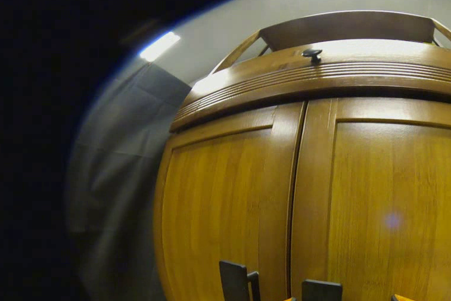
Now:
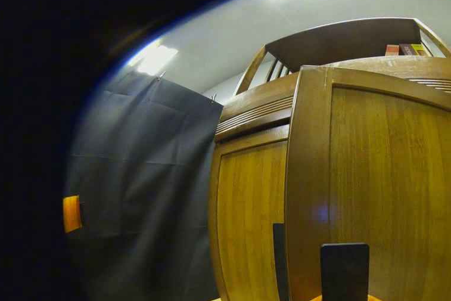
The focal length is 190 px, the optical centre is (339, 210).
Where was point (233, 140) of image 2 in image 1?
[189, 130]
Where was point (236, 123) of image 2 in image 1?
[197, 108]
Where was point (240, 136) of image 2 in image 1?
[197, 125]
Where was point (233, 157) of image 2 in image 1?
[185, 151]
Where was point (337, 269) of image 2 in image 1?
moved
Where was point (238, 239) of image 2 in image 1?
[184, 263]
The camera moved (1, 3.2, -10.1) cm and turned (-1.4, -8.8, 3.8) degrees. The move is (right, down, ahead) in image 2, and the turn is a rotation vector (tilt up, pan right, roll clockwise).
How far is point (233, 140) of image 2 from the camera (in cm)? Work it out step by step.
Match in image 1: (189, 130)
Lens distortion: too large to triangulate
Depth: about 35.2 cm
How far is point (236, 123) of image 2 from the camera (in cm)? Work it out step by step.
Match in image 1: (197, 108)
Lens distortion: too large to triangulate
Depth: about 34.3 cm
